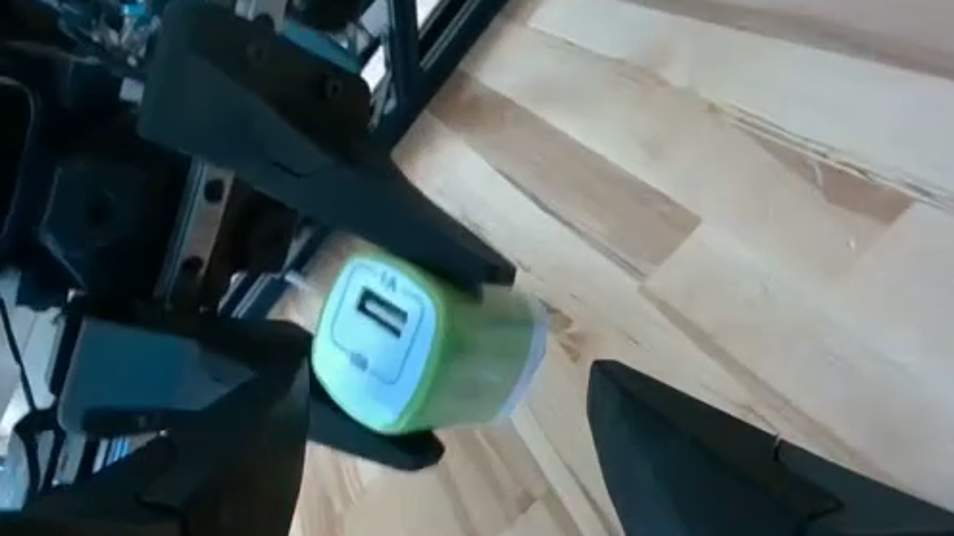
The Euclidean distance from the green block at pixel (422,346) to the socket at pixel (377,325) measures 1.0 cm.
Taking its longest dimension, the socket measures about 4.0 cm.
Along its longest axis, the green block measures 4.0 cm.
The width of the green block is 2.7 cm.
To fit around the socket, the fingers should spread 2.7 cm.
